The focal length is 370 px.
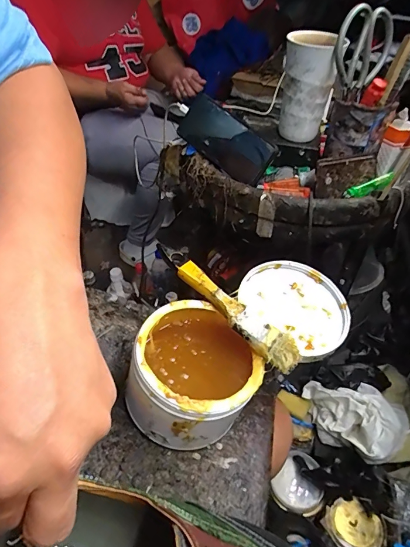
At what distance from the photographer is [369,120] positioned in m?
0.527

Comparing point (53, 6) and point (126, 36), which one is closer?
point (53, 6)

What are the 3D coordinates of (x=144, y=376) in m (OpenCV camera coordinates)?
(-0.045, 0.078, 0.280)

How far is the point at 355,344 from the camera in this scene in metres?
0.778

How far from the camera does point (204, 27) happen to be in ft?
4.663

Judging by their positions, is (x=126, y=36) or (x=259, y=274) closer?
(x=259, y=274)

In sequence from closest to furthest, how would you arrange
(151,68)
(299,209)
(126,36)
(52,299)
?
1. (52,299)
2. (299,209)
3. (126,36)
4. (151,68)

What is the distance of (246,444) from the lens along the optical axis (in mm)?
339

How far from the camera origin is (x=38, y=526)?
18.0 centimetres

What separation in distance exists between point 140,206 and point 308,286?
0.840 metres

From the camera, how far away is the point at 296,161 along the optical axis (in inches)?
23.35

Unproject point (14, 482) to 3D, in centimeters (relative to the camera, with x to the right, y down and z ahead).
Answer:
(-8.2, 8.9, 15.8)

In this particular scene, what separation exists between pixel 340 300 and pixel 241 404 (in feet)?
0.522

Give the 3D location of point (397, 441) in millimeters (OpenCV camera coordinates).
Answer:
(328, 287, 632)

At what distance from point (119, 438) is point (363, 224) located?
44.1 cm

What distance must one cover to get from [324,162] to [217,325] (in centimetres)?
31.5

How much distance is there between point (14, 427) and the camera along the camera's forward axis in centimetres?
16.3

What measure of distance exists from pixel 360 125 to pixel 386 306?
519 mm

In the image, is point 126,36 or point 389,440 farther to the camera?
point 126,36

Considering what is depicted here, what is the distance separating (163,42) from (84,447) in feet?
4.170

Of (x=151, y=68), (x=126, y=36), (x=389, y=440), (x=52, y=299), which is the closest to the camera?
(x=52, y=299)

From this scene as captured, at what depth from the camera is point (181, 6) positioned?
4.624 ft

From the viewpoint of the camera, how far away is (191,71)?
1.069 metres
